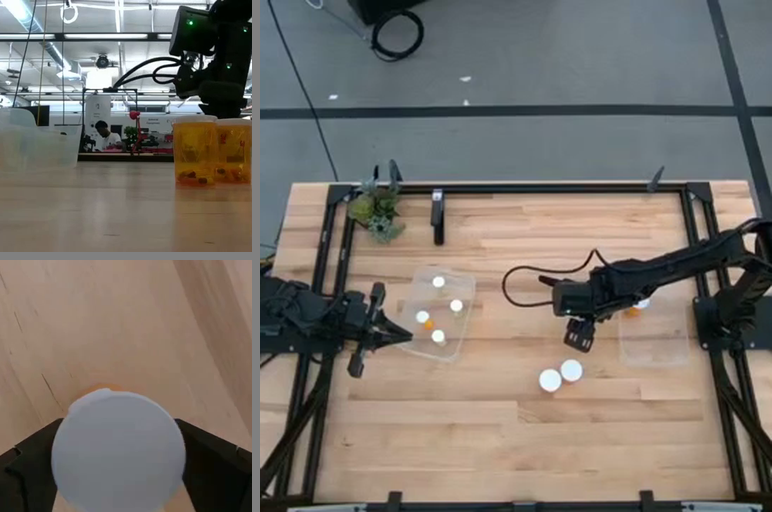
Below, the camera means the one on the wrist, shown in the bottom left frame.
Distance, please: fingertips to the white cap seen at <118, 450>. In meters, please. 0.037
